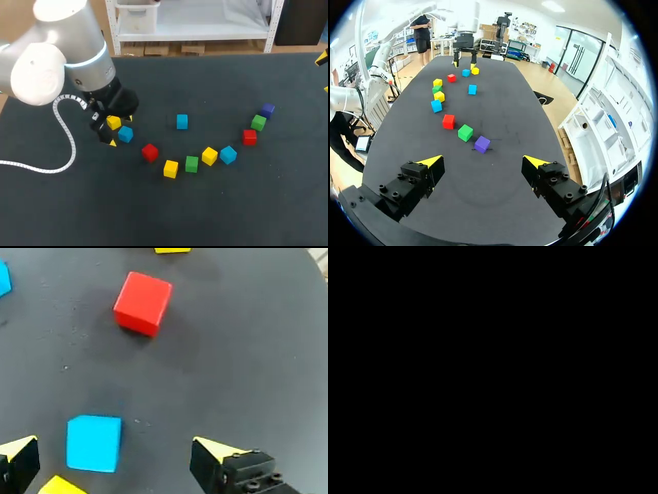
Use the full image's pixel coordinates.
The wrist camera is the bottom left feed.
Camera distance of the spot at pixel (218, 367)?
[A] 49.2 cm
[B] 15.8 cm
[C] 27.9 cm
[B]
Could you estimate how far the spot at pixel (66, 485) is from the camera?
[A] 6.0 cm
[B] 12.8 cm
[B]
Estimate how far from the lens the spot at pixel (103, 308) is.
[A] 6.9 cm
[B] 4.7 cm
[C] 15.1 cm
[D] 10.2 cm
[C]
